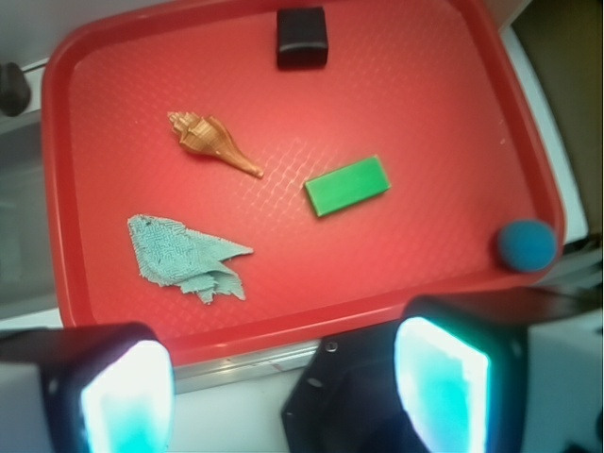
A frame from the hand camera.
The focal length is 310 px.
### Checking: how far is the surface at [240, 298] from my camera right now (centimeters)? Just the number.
23.9

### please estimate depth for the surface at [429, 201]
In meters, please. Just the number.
0.253

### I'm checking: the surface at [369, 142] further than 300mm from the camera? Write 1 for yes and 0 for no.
0

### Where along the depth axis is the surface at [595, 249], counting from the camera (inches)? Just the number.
10.2

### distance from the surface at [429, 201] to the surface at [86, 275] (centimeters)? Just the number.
28.4

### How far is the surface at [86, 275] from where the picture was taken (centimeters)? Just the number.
24.1

